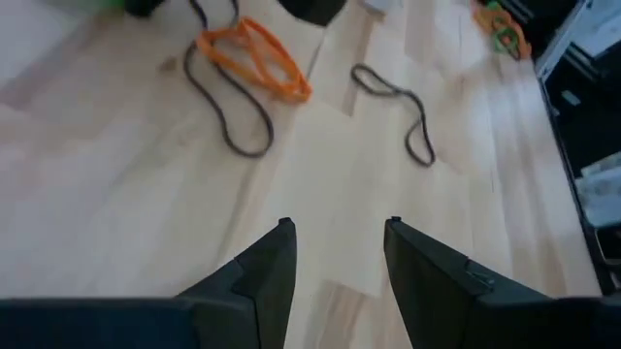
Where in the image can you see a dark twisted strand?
(399, 92)

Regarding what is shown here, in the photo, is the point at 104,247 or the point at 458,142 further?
the point at 458,142

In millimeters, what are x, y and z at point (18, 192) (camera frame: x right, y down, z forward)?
(-122, 6, 129)

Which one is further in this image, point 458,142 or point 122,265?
point 458,142

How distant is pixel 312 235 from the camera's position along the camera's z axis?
188mm

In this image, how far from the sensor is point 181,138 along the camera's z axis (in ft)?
0.571

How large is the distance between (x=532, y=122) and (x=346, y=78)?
319mm

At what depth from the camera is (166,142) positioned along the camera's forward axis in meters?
0.169

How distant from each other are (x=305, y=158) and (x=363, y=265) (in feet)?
0.256

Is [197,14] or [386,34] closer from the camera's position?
[197,14]

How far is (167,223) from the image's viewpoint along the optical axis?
0.152 m

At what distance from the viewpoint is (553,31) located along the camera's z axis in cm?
54.5

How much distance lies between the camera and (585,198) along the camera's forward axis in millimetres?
399

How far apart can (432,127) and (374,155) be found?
0.311ft

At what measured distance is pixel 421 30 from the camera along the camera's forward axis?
38.2 cm

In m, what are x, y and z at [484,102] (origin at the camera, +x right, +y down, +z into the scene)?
(0.211, -0.093, 0.383)

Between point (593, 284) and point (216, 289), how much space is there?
41.2cm

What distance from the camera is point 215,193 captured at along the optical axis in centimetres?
17.0
